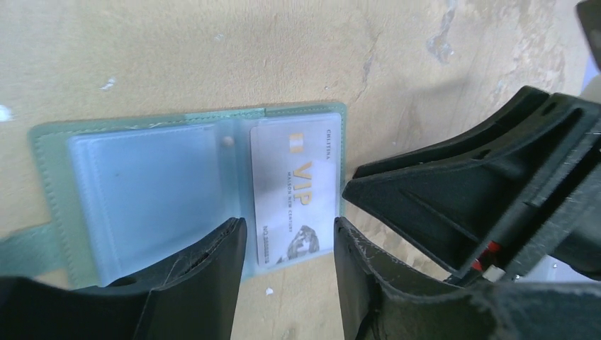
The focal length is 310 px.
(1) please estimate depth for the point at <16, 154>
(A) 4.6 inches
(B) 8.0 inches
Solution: A
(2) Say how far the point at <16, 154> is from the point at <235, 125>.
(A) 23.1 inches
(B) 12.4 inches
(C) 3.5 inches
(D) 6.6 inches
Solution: C
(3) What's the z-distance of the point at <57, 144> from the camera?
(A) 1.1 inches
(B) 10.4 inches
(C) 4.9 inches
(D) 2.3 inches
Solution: C
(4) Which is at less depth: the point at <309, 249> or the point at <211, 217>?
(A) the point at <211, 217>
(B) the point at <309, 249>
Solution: A
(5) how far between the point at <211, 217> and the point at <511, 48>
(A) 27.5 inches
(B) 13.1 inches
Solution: B
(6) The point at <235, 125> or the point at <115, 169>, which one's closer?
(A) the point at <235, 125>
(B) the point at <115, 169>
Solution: B
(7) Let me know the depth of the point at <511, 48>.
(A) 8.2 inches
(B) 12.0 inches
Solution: B
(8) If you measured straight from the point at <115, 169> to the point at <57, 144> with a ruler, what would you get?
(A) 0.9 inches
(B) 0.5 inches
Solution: A
